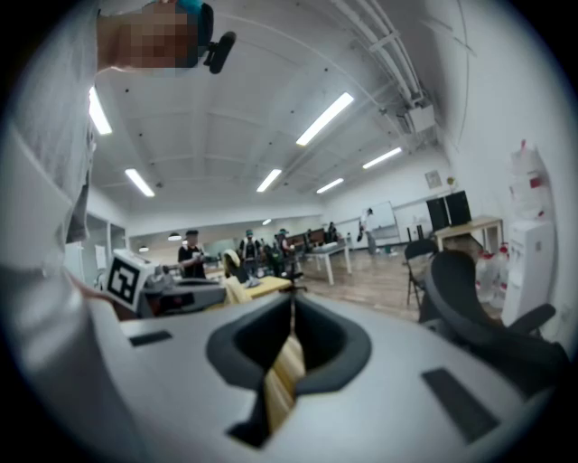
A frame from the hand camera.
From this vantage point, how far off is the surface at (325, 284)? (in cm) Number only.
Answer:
290
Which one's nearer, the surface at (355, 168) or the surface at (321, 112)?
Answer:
surface at (321, 112)
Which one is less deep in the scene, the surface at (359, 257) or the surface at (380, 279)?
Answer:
surface at (380, 279)
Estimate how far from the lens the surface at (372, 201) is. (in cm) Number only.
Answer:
497
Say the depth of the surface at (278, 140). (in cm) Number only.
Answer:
323
